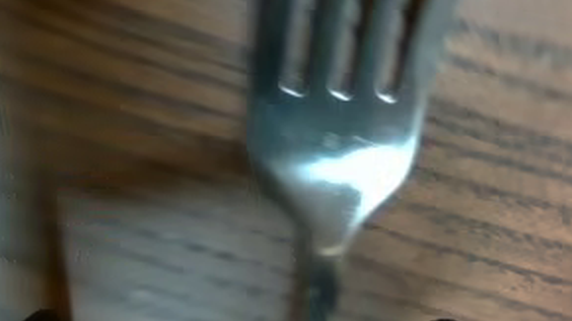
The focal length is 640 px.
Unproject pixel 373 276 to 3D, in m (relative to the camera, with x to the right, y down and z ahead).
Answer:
(0.013, 0.018, 0.102)

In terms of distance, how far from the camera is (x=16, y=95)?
0.081 metres

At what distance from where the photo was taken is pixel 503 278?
0.106m

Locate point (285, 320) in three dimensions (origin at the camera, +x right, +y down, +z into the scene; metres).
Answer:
(0.000, 0.025, 0.103)

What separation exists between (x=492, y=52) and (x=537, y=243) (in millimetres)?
34

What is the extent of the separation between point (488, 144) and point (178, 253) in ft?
0.157

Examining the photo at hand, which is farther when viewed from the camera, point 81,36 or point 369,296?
point 369,296

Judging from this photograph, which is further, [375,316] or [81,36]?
[375,316]

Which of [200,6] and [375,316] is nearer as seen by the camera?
[200,6]

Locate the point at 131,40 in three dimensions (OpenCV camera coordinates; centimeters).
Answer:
(-2.0, -1.5, 8.0)

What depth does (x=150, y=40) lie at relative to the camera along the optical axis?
80 millimetres

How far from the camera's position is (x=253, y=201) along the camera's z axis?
0.093 metres

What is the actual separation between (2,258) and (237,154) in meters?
0.037

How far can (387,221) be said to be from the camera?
0.098 metres

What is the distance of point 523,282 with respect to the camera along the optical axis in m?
0.107

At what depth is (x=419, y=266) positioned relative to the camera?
103 mm

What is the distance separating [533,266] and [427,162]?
2.8 centimetres

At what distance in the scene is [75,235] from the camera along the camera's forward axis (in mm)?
91

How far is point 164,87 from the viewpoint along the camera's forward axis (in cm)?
8.3

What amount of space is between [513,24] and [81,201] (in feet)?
0.210
